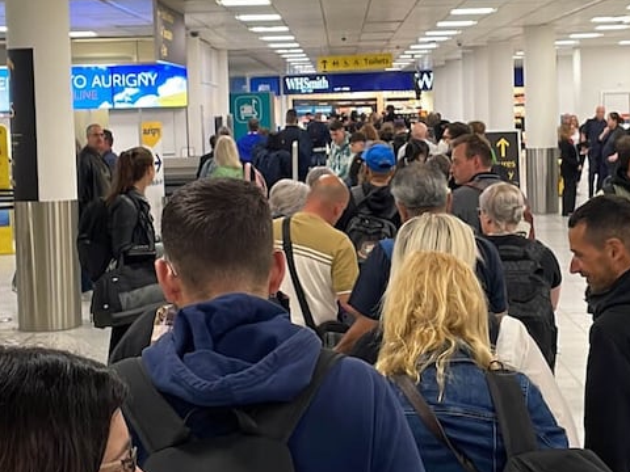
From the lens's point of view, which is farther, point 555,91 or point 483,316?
point 555,91

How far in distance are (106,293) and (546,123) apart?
15.7 m

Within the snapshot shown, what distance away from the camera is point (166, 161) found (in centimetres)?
1680

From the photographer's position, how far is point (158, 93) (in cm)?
1723

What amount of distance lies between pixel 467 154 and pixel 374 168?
2.05 feet

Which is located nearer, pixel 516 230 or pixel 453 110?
pixel 516 230

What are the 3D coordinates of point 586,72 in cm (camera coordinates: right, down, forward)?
(691, -416, 3103)

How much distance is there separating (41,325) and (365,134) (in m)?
3.96

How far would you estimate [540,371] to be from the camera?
339 cm

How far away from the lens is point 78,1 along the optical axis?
15.2m

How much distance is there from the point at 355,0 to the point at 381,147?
28.5 feet

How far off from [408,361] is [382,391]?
0.68 meters

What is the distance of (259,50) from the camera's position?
90.6ft

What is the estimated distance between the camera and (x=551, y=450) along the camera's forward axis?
2536mm

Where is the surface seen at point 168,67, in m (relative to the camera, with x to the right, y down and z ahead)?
(-1.94, -2.23, 16.31)

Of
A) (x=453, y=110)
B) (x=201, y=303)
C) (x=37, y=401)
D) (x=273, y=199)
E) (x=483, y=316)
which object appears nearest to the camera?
(x=37, y=401)

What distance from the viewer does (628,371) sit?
3092 mm

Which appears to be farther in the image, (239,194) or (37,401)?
(239,194)

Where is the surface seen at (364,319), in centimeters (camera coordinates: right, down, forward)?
(18, 30, 438)

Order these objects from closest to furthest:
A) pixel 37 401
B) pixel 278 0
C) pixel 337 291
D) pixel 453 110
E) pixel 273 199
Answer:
pixel 37 401
pixel 337 291
pixel 273 199
pixel 278 0
pixel 453 110

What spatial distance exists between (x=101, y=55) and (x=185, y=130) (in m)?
5.26

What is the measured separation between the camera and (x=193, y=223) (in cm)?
237

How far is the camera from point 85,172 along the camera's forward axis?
12.0 m
